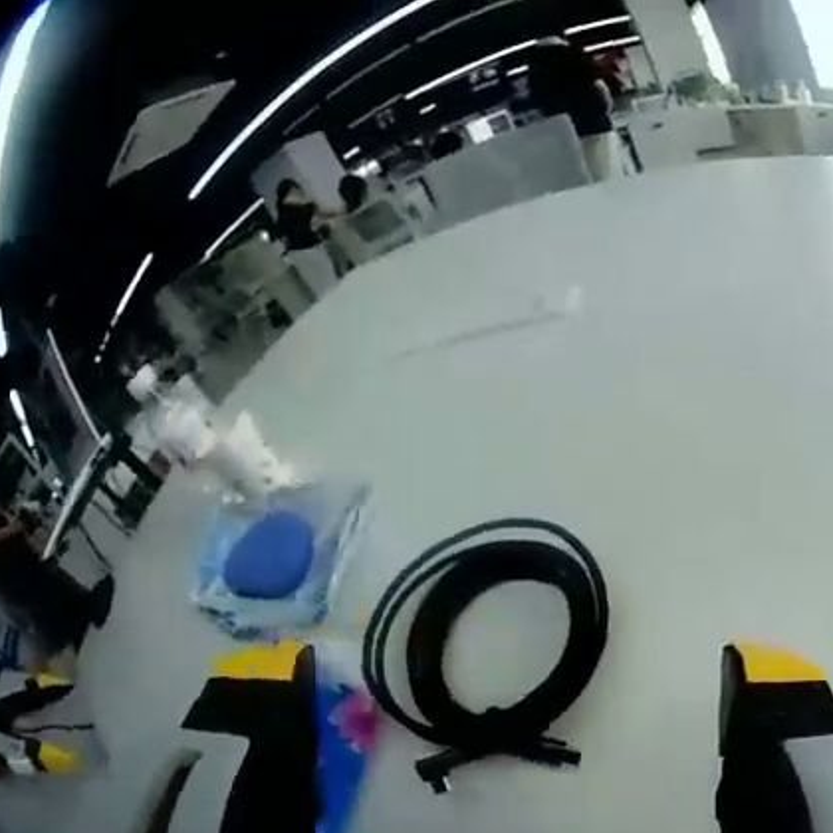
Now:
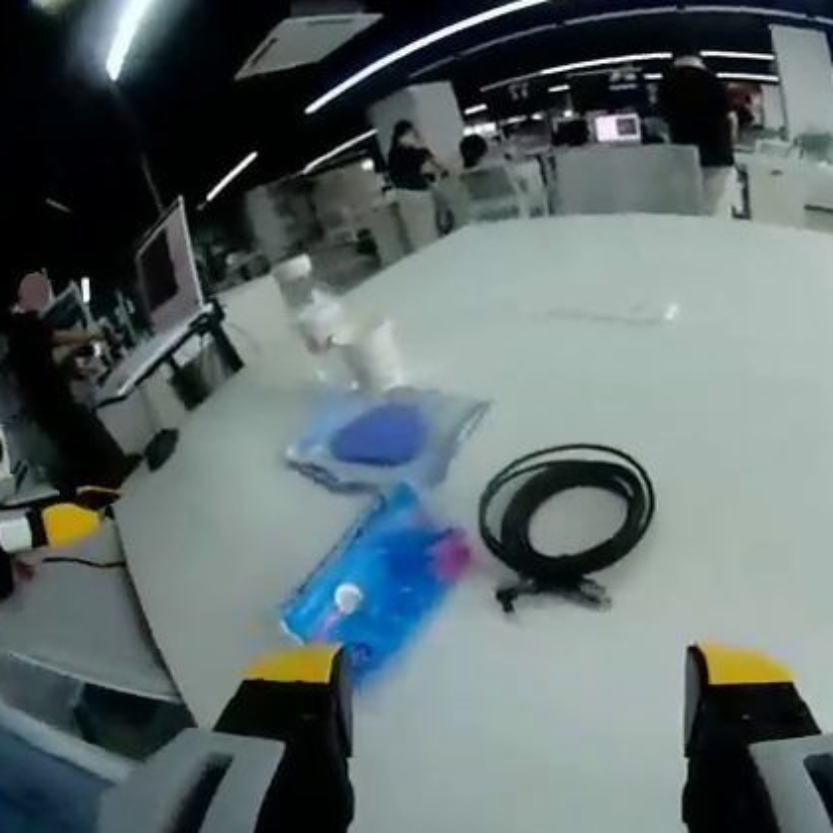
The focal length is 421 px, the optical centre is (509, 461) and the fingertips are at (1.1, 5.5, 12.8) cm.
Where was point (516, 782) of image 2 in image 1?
out of view
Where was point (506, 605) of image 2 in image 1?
[437, 786]
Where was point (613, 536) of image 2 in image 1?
[560, 662]
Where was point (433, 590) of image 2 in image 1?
[352, 768]
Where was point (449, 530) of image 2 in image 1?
[348, 687]
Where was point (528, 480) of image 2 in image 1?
[431, 593]
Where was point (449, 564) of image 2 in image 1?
[358, 734]
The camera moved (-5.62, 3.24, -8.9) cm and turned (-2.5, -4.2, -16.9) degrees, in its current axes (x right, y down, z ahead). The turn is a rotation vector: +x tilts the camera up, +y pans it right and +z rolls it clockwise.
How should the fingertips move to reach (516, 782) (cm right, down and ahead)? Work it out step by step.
In image 1: out of view, so can't triangulate
Depth ≈ 16.1 cm
Right of the camera ≈ 0.3 cm
Down from the camera ≈ 15.7 cm
From the fingertips = (right, down, depth) − fingertips = (0.3, 15.7, 16.1) − (1.1, 5.5, 12.8) = (-0.8, 10.2, 3.3) cm
Between the fingers? no
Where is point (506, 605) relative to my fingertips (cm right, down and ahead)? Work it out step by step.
In image 1: (437, 786)
Lens distortion: too large to triangulate
Depth ≈ 23.0 cm
Right of the camera ≈ -0.2 cm
Down from the camera ≈ 8.3 cm
From the fingertips = (right, down, depth) − fingertips = (-0.2, 8.3, 23.0) − (1.1, 5.5, 12.8) = (-1.3, 2.8, 10.2) cm
Between the fingers? no
